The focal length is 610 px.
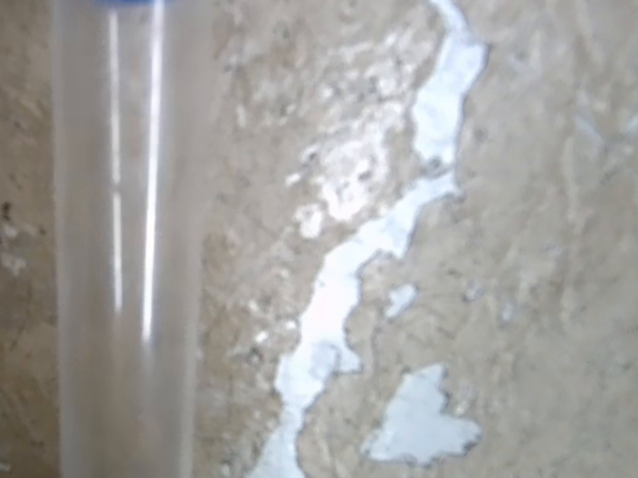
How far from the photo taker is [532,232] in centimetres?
9.7

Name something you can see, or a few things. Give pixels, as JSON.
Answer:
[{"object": "stoppered test tube", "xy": [124, 273]}]

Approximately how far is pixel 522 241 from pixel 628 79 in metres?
0.022

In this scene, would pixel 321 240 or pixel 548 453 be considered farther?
pixel 548 453

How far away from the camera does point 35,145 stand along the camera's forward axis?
70mm

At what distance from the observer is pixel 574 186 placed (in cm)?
9.7

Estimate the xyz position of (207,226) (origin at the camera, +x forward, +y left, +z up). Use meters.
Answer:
(0.081, 0.015, 0.002)

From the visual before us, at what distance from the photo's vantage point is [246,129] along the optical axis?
7.9cm

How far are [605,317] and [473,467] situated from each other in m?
0.028

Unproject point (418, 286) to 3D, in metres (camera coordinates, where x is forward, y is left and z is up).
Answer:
(0.094, -0.012, -0.006)

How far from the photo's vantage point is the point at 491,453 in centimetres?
10.6

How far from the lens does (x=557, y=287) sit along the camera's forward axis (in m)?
0.101

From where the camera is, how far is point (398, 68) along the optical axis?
0.275 ft

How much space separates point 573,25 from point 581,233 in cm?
2.6

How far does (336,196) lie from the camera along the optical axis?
0.086 m

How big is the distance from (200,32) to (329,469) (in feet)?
0.208
